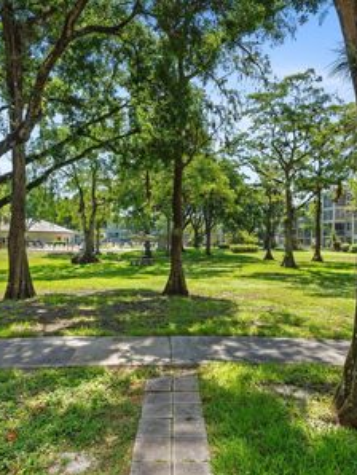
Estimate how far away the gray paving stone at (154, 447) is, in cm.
282.6
